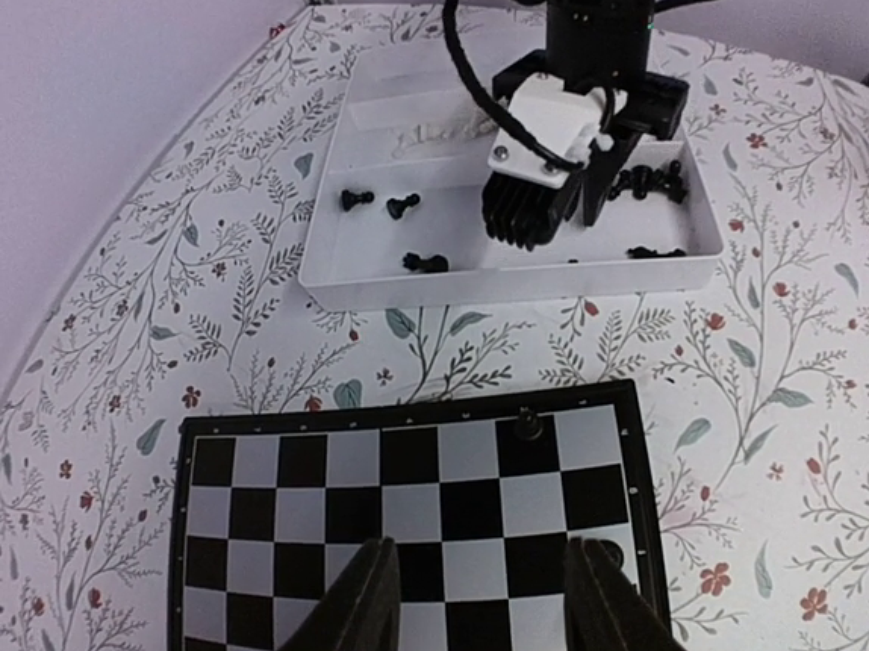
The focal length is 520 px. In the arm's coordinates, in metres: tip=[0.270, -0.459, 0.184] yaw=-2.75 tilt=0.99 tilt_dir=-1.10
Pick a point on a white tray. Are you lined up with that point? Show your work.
White tray: at (404, 87)
Going straight down, the gripper lands at: (522, 573)
Gap right in the picture ~ -0.089 m
Gap up in the picture ~ 0.385 m
Picture right, in the arm's axes = (cos(yaw), sin(yaw)) = (cos(-2.75), sin(-2.75)) = (-0.924, -0.382)
Picture up, in the arm's axes = (-sin(yaw), cos(yaw)) = (0.382, -0.924)
Move = gap right * picture right + gap up * picture up = -0.089 * (-0.924, -0.382) + 0.385 * (0.382, -0.924) = (0.229, -0.322) m
New position = tip + move = (0.270, -0.459) + (0.229, -0.322) = (0.499, -0.781) m
Length of the move = sqrt(0.229**2 + (-0.322)**2) = 0.395 m
Lined up (within 0.02 m)? 0.395 >= 0.02, so no
